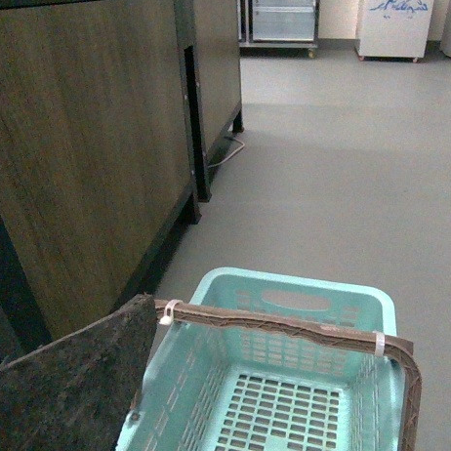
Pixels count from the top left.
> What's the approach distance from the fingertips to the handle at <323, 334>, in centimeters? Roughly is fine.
18
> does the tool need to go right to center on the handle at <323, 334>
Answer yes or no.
Yes.
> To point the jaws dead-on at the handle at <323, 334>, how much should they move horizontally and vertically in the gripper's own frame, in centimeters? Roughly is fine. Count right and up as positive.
4, -20
